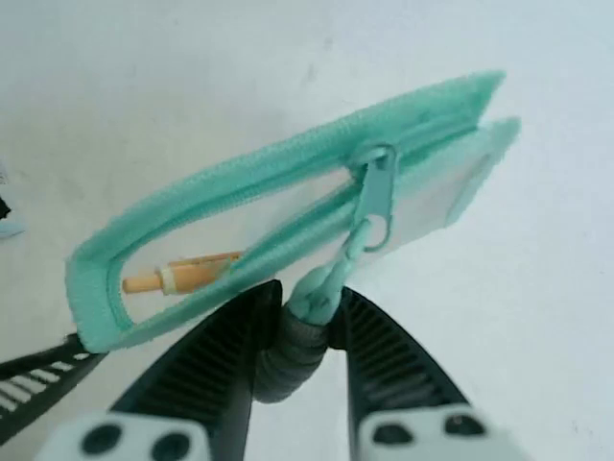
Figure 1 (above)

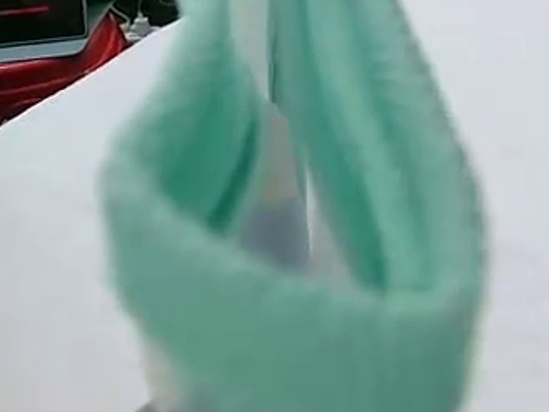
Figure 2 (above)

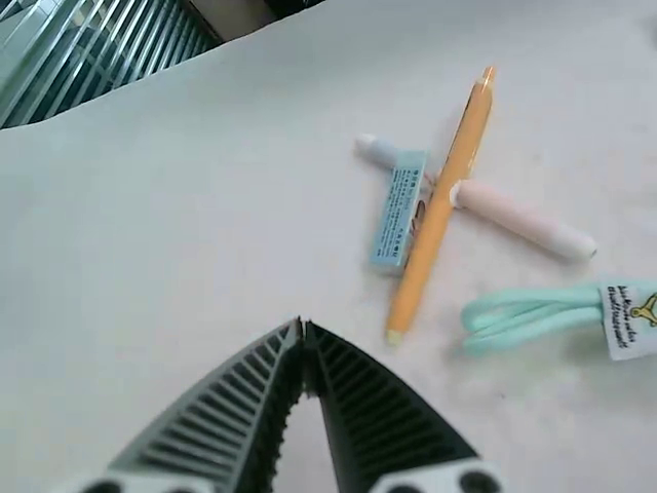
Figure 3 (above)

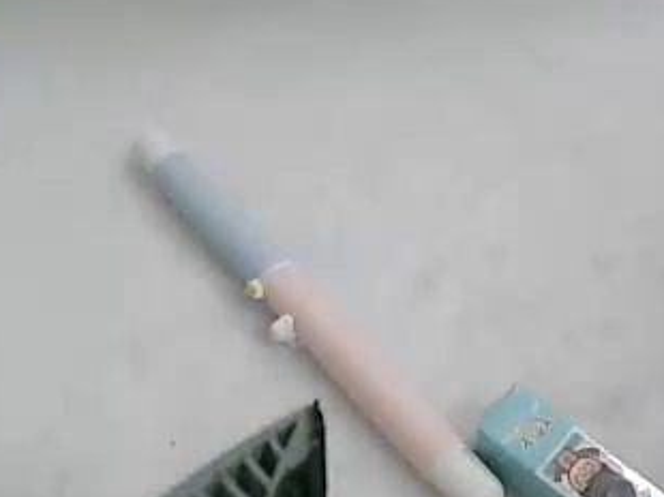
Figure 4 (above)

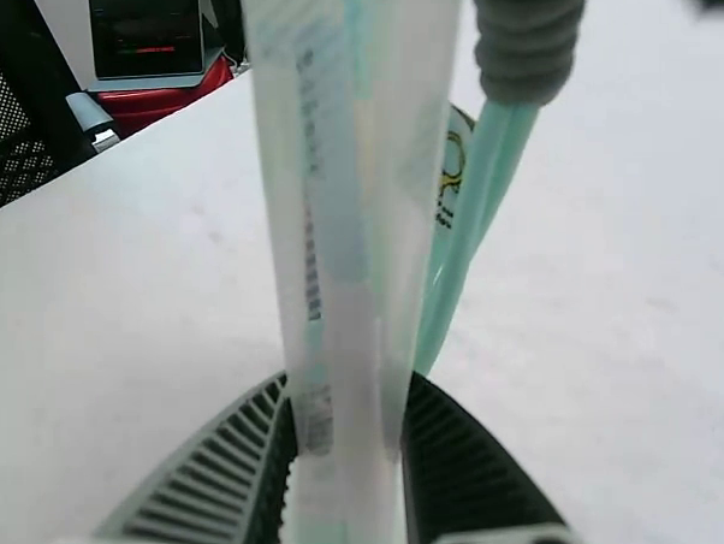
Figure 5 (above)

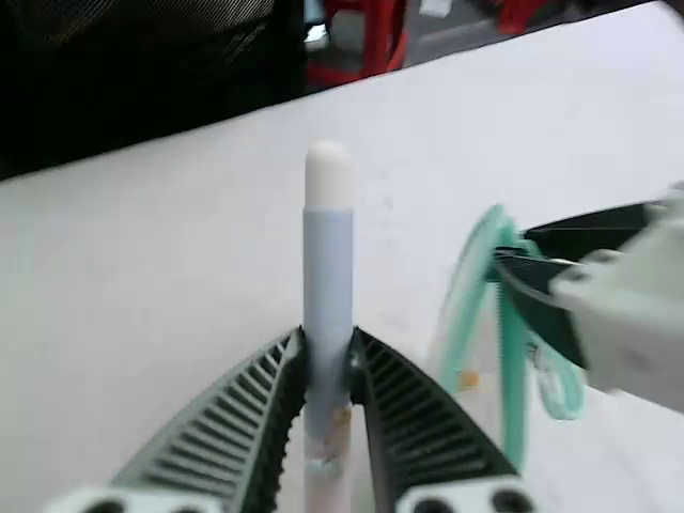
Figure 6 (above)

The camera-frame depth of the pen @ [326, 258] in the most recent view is 12.7 centimeters.
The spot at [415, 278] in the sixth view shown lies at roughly 43.0 centimeters from the camera.
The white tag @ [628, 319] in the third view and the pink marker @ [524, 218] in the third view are 6.3 centimeters apart.
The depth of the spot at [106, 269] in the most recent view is 41.8 centimeters.
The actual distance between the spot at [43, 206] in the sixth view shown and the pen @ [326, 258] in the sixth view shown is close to 42.0 centimeters.
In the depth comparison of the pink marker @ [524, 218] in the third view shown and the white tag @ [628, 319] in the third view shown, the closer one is the white tag.
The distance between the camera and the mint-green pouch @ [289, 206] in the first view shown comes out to 32.2 centimeters.
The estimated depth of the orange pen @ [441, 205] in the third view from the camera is 20.1 centimeters.
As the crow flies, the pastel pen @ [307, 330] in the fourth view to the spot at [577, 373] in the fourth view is 6.4 centimeters.
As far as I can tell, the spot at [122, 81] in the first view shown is 31.3 centimeters from the camera.
